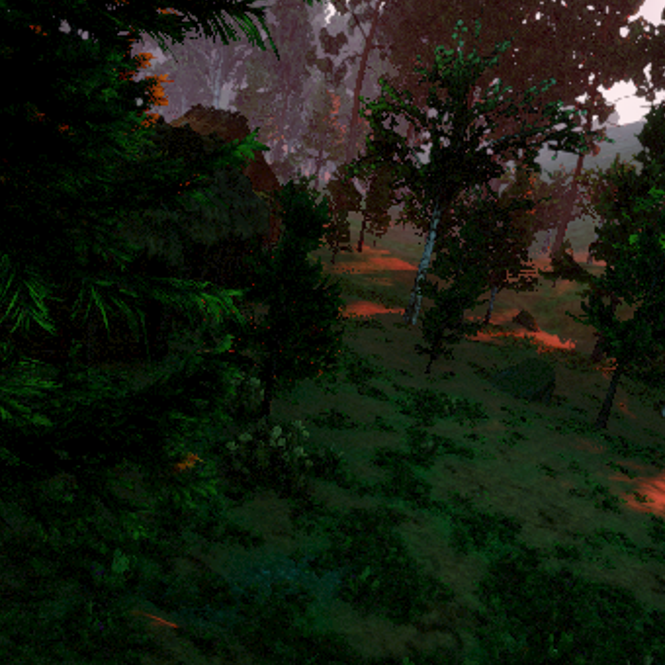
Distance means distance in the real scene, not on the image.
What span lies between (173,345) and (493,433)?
36.5 ft

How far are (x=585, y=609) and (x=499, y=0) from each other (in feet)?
201

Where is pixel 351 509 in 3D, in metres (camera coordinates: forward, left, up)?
(13.25, -0.44, -3.89)

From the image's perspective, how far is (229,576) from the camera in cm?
1030

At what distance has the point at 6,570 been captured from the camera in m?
8.58

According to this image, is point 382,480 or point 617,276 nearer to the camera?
point 382,480

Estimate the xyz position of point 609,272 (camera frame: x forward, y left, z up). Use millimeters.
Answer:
(23172, -10563, 2192)

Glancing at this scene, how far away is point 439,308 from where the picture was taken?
27.4m

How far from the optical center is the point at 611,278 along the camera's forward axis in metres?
23.7

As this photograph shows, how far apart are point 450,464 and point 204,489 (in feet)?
41.3

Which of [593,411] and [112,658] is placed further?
[593,411]

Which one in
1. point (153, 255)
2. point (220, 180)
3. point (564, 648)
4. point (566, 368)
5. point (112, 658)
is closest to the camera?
point (112, 658)

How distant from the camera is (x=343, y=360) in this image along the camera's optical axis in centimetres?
2517

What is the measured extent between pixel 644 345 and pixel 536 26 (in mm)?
50082

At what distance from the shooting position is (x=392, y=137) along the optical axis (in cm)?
3291

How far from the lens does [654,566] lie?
44.5ft

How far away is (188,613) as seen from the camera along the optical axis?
910 cm

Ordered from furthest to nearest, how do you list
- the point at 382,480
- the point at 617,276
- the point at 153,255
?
the point at 617,276 → the point at 153,255 → the point at 382,480

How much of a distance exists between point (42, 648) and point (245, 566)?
3.93 metres

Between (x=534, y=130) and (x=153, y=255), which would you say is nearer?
(x=153, y=255)

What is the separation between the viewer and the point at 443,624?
10.0 m

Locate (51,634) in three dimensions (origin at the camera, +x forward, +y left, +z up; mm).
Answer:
(7469, 3307, -3633)

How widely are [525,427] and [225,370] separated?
17.8 meters
